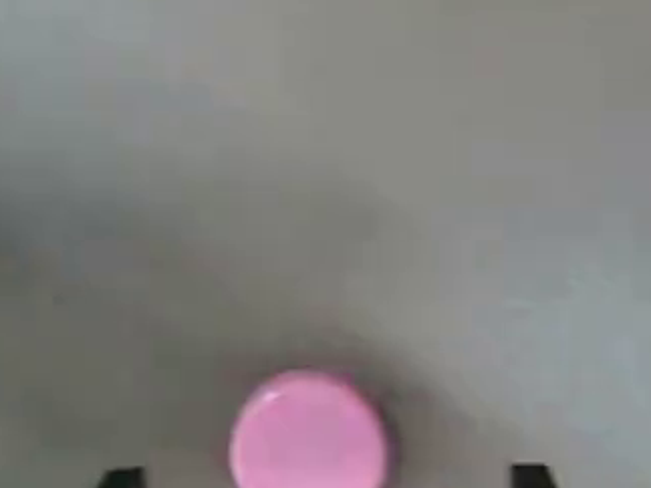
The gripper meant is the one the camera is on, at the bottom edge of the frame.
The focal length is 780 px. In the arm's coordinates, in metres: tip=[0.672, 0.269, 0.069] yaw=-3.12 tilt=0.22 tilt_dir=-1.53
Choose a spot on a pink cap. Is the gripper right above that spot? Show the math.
Pink cap: at (311, 450)
Spot straight below the gripper: (347, 437)
Offset right in the image ≈ -0.010 m
Offset up in the image ≈ -0.004 m
Image right, in the arm's axes = (cos(yaw), sin(yaw)) = (cos(-3.12), sin(-3.12)) = (-1.000, -0.022)
Image up, in the arm's axes = (-sin(yaw), cos(yaw)) = (0.022, -1.000)
Move = offset right × image right + offset up × image up = -0.010 × (-1.000, -0.022) + (-0.004) × (0.022, -1.000) = (0.010, 0.004) m
New position = tip + move = (0.672, 0.269) + (0.010, 0.004) = (0.682, 0.273) m
Length of the move = √(0.010² + 0.004²) = 0.011 m
Lined up (within 0.02 m)? 0.011 < 0.02, so yes
